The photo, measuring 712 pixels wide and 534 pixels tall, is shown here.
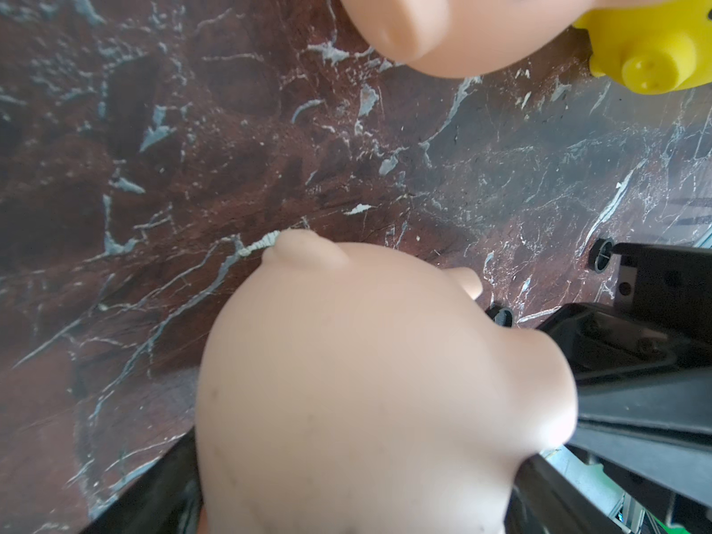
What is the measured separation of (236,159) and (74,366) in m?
0.099

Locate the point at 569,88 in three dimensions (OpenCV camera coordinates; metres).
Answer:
(0.158, -0.124, 0.226)

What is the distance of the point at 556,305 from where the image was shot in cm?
30.4

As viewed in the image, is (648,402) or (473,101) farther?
(473,101)

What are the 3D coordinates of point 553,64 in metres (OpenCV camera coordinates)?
(0.136, -0.131, 0.210)

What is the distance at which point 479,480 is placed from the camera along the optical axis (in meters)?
0.069

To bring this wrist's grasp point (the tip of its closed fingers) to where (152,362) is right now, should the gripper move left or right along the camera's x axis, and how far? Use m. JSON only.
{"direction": "left", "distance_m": 0.086}

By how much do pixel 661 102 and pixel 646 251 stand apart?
291 millimetres

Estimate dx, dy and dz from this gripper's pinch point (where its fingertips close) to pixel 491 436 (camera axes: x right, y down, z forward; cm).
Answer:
(3.4, -1.4, -2.5)

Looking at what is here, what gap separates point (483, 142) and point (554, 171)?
9.1 centimetres

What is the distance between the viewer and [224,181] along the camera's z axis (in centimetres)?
12.4

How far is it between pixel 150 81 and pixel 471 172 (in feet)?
0.571

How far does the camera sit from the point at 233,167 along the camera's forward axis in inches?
4.90

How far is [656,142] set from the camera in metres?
0.324

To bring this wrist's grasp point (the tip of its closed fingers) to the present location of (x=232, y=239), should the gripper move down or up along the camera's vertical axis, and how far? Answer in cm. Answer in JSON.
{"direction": "up", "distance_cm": 6.2}

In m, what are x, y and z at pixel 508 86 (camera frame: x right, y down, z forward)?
(0.097, -0.108, 0.193)

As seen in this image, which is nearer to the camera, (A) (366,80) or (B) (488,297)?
(A) (366,80)

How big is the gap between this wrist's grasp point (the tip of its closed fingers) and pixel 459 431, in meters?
0.041

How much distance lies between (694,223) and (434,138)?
0.546 m

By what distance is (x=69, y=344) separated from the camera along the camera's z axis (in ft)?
0.364

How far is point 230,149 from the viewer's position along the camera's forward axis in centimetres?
12.2

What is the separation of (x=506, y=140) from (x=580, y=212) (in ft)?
0.441

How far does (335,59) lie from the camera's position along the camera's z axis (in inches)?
5.28

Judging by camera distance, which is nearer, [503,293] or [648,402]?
[648,402]

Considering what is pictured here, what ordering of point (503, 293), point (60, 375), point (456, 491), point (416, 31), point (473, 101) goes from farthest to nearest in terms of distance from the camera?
point (503, 293)
point (473, 101)
point (60, 375)
point (416, 31)
point (456, 491)

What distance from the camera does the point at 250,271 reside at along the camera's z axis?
14.0 centimetres

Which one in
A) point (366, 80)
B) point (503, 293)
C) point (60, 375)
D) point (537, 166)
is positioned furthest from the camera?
point (503, 293)
